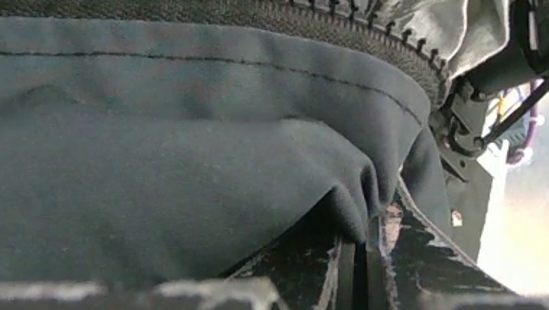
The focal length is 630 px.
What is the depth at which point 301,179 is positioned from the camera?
4.48 inches

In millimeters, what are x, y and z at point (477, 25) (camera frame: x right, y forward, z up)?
(137, 401, 87)

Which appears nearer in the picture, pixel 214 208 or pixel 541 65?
pixel 214 208

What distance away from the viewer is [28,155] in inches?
4.74

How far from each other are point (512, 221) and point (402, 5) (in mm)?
374

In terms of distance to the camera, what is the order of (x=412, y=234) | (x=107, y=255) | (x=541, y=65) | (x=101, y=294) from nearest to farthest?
(x=101, y=294) → (x=412, y=234) → (x=107, y=255) → (x=541, y=65)

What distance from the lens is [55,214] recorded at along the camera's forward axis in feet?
0.388

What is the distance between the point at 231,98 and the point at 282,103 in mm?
10

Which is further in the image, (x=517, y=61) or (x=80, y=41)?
(x=517, y=61)

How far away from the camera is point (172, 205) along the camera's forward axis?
0.115 metres

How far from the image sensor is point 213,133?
11.9cm

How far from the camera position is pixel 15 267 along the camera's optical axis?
0.119 metres

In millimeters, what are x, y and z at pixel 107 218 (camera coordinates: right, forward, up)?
(-29, 117, -11)

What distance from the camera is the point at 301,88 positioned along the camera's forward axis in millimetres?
127

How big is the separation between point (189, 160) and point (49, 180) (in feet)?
0.082

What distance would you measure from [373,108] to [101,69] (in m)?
0.054

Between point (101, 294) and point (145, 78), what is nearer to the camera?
point (101, 294)

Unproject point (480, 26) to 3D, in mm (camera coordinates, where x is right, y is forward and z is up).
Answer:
(138, 398, 86)

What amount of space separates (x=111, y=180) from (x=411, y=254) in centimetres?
5.7

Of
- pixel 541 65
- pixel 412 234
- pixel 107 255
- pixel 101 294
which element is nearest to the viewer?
pixel 101 294

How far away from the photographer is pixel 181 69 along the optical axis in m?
0.127

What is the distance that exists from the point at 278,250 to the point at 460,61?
0.332 meters

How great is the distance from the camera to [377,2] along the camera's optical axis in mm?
146
